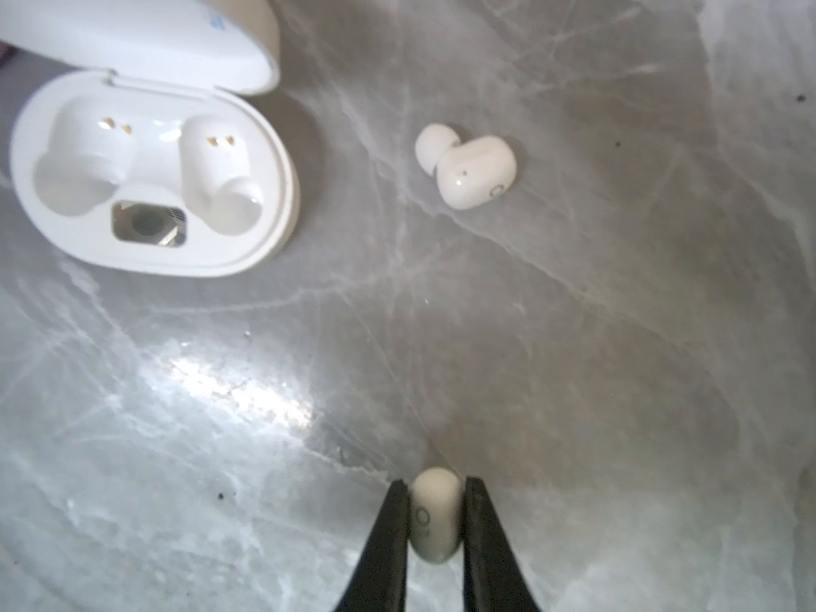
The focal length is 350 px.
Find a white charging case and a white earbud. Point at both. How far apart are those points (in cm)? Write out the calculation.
White charging case: pixel (136, 130), depth ≈ 7.5 cm
White earbud: pixel (473, 169), depth ≈ 8.8 cm
Difference in the image plane ≈ 7.5 cm
Depth difference = 8.8 − 7.5 = 1.3 cm
Straight-line distance = √(difference in the image plane² + depth difference²) = √(7.5² + 1.3²) = 7.6 cm
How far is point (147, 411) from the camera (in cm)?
10.0
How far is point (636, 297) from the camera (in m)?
0.111
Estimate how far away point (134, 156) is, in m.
0.076
